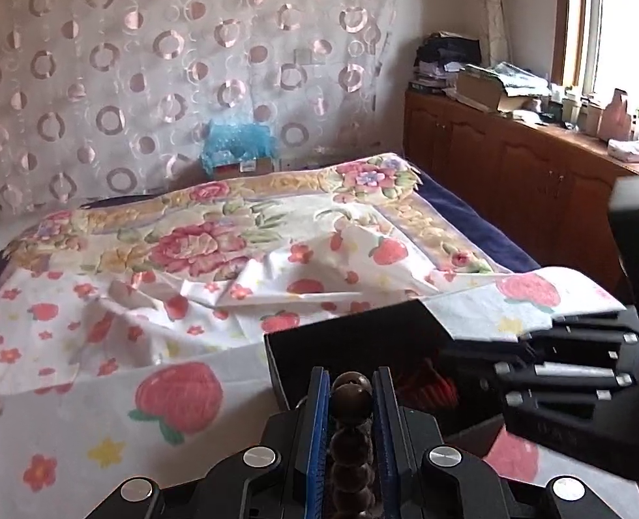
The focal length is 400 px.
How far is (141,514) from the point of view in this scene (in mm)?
59

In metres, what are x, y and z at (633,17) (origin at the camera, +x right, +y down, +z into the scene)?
(1.412, -1.164, 1.171)

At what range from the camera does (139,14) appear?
58.87 inches

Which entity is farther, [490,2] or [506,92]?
[490,2]

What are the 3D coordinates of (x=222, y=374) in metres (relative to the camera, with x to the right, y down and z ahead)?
(-0.084, 0.097, 0.325)

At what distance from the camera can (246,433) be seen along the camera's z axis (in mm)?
274

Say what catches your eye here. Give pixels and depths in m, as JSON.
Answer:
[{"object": "bed", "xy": [195, 255], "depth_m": 1.033}, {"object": "sheer circle-patterned curtain", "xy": [169, 46], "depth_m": 1.635}]

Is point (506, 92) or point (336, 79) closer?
point (506, 92)

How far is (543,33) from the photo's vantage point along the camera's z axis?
5.114 feet

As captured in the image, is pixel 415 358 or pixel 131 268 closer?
pixel 415 358

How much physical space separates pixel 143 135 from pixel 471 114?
62.69 inches

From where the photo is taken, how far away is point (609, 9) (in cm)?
127.9

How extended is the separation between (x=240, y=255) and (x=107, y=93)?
1302mm

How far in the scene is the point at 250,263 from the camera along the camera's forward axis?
0.946 m

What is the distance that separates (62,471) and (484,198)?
1869mm

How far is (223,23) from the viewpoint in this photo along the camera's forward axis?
66.05 inches

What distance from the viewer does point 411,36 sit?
1985 millimetres

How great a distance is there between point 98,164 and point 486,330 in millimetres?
1989
